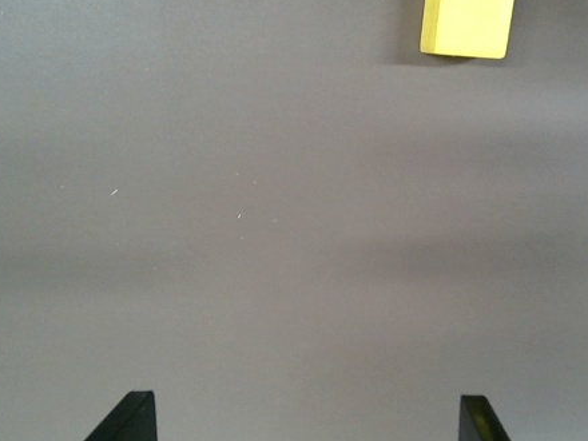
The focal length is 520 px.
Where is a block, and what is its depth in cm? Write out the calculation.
Location: (467, 7)
Edge pixels: (423, 12), (511, 20)
Size in the image = √((511 - 423)² + (20 - 12)²) = 88 px
Actual size ≈ 6.1 cm
Depth = focal length · actual size / size in the image = 520 · 6.1 / 88 = 36.0 cm
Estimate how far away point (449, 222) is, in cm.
43.8
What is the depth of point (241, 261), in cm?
43.5
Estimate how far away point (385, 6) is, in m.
0.38
